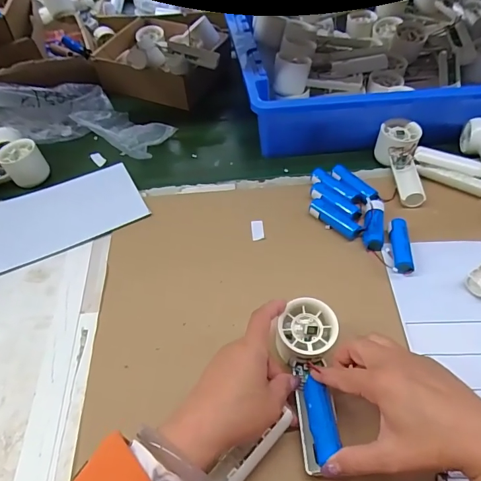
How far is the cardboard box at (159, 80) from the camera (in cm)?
81.4
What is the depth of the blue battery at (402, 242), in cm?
50.3
